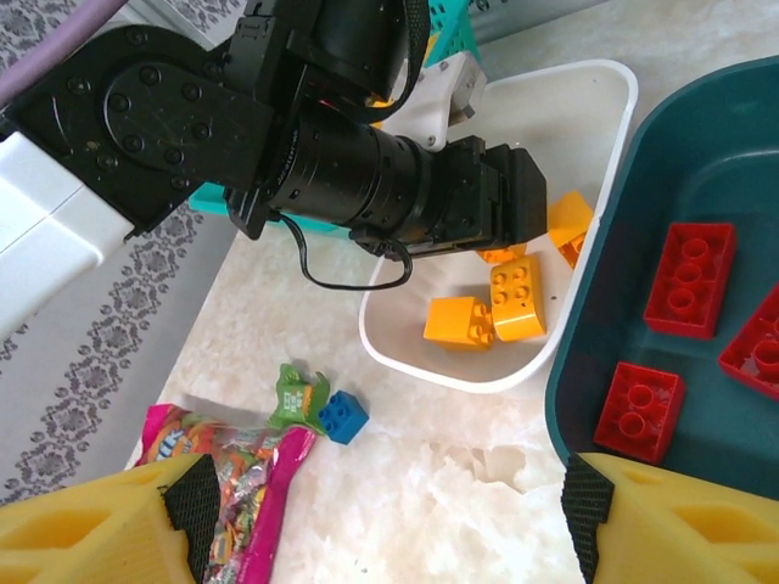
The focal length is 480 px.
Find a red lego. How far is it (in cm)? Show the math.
Location: (688, 288)
Endpoints: (676, 333), (704, 224)
Size in the image = sqrt((704 - 676)^2 + (333 - 224)^2) = 113 px
Actual size: about 6.6 cm
Depth = focal length * actual size / size in the image = 480 * 6.6 / 113 = 28.0 cm
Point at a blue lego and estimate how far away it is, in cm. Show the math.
Location: (342, 419)
Endpoints: (328, 435), (357, 399)
Size in the image = sqrt((357 - 328)^2 + (435 - 399)^2) = 46 px
Actual size: about 3.8 cm
Depth = focal length * actual size / size in the image = 480 * 3.8 / 46 = 39.7 cm
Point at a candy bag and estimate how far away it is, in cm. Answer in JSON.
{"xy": [258, 461], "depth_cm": 42.7}
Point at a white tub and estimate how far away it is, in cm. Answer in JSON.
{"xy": [566, 112], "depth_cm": 37.1}
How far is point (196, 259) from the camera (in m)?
0.740
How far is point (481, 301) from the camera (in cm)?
37.9
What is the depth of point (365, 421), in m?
0.402
